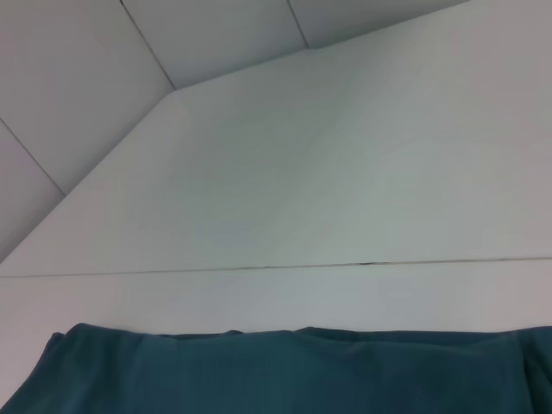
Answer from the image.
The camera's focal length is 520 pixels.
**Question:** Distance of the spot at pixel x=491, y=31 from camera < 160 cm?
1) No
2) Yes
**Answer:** 2)

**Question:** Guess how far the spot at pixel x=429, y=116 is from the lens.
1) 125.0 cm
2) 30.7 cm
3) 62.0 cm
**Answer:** 3)

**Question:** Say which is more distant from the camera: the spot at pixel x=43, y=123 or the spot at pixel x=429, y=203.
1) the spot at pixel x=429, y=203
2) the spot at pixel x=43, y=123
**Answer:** 2)

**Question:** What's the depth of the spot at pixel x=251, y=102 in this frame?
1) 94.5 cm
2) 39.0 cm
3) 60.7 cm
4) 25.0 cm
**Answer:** 1)

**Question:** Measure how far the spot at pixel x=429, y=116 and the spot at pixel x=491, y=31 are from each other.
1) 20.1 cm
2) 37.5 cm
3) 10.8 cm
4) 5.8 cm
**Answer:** 1)

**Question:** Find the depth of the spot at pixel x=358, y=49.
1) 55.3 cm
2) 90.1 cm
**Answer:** 2)

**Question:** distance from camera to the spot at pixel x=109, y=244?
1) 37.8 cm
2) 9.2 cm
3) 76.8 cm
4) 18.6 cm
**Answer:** 3)

